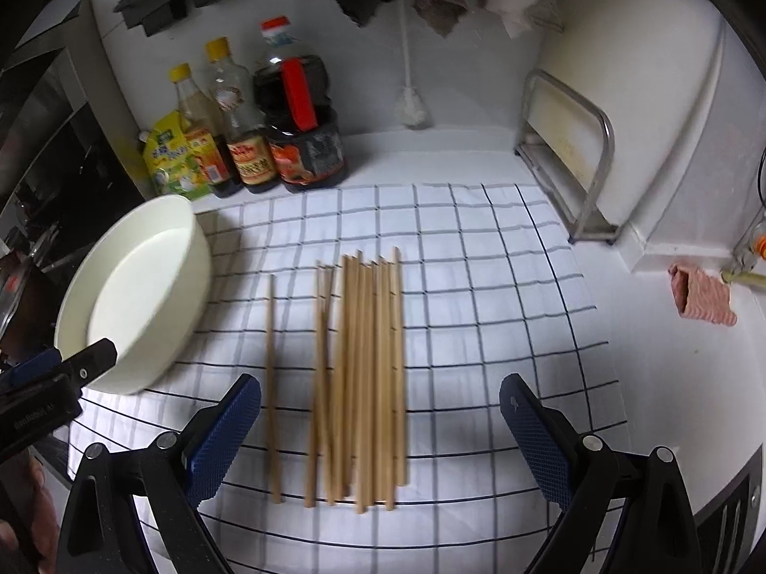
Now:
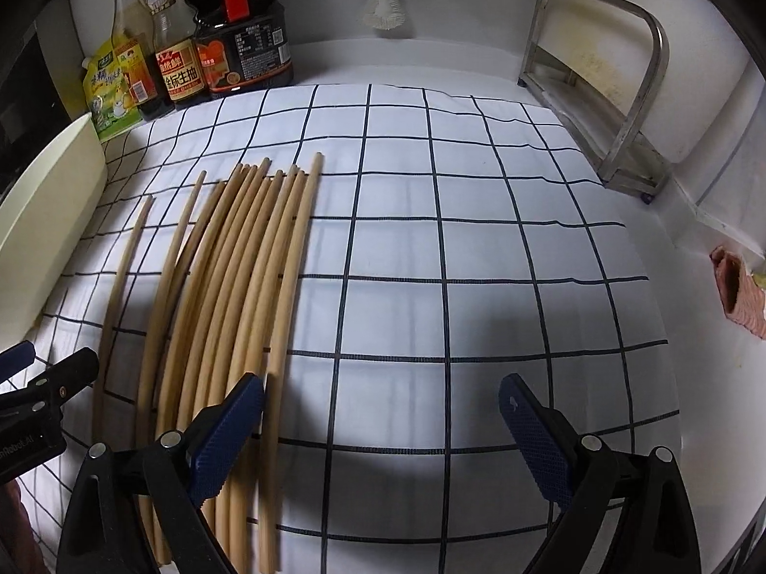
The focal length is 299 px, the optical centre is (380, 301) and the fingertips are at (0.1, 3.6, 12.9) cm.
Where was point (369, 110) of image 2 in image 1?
[419, 210]
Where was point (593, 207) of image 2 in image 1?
[562, 267]
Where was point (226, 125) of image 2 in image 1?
[314, 218]
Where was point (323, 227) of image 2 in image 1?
[409, 299]
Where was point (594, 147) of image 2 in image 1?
[567, 214]
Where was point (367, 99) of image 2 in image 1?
[415, 199]
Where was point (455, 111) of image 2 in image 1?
[473, 204]
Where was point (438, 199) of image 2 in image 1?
[469, 276]
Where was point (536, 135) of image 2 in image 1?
[527, 215]
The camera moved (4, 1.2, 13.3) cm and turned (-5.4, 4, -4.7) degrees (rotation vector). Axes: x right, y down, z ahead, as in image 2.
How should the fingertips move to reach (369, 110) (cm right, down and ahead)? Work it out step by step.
Same point in image 1: (419, 210)
Lens distortion: too large to triangulate
Depth by eye ≈ 19.7 cm
Right of the camera ≈ -0.9 cm
Down from the camera ≈ -14.8 cm
From the fingertips = (right, down, depth) - fingertips = (-0.9, -14.8, 19.7) - (0.1, 3.6, 12.9) = (-1.0, -18.4, 6.8) cm
Is that point where the fingertips would close? no
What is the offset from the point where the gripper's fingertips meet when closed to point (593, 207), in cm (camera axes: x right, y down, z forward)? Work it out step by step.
Same point in image 1: (562, 267)
Lens distortion: too large to triangulate
Depth by eye ≈ 14.8 cm
Right of the camera ≈ 13.6 cm
Down from the camera ≈ -6.0 cm
From the fingertips = (right, down, depth) - fingertips = (13.6, -6.0, 14.8) - (0.1, 3.6, 12.9) = (13.5, -9.6, 1.9) cm
Is that point where the fingertips would close? no
